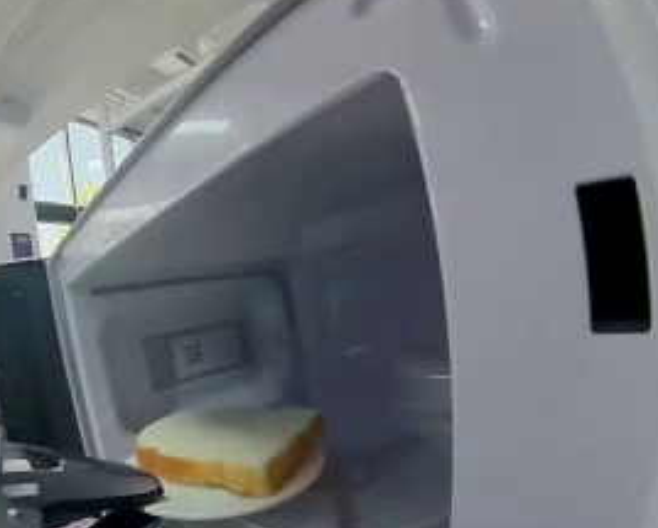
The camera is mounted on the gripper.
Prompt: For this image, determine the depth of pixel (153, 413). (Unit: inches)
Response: around 11.5 in

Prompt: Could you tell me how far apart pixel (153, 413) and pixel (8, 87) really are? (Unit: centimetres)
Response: around 311.8 cm

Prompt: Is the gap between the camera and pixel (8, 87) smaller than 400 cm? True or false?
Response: true

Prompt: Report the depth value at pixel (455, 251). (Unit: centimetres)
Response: around 7.7 cm

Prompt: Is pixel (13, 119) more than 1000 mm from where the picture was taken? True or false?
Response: true

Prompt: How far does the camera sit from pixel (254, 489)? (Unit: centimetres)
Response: around 18.4 cm

